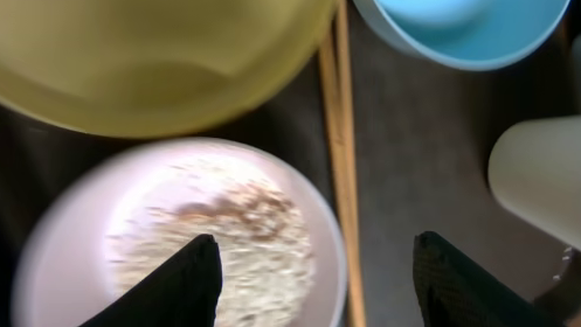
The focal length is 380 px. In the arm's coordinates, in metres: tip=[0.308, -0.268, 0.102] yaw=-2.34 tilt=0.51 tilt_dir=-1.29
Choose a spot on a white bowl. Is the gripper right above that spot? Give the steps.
White bowl: at (64, 292)
Spot straight below the gripper: (260, 186)
Gap right in the picture ≈ -0.084 m
Gap up in the picture ≈ -0.045 m
Picture right, in the arm's axes = (cos(yaw), sin(yaw)) = (cos(-2.34), sin(-2.34)) = (-0.696, -0.718)
Picture up, in the arm's axes = (-sin(yaw), cos(yaw)) = (0.718, -0.696)
Move = gap right * picture right + gap up * picture up = -0.084 * (-0.696, -0.718) + (-0.045) * (0.718, -0.696) = (0.026, 0.092) m
New position = tip + move = (0.308, -0.268) + (0.026, 0.092) = (0.334, -0.176) m
Distance to move = sqrt(0.026^2 + 0.092^2) = 0.096 m
Lined up (within 0.02 m)? 0.096 >= 0.02, so no
